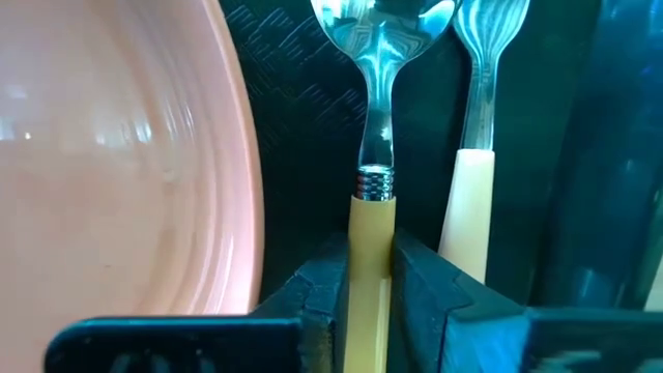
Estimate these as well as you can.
Estimate the true distance between the plate seen at x=115, y=155 and the spoon seen at x=365, y=42.
1. 8.7 centimetres
2. 5.0 centimetres
3. 15.2 centimetres
1
Estimate the true distance between the fork seen at x=479, y=124 and pixel x=52, y=332.
1. 17.2 centimetres
2. 8.3 centimetres
3. 4.0 centimetres
4. 35.5 centimetres
1
Estimate the true distance between pixel x=30, y=294 and pixel x=76, y=228.
1. 6.8 centimetres
2. 3.6 centimetres
2
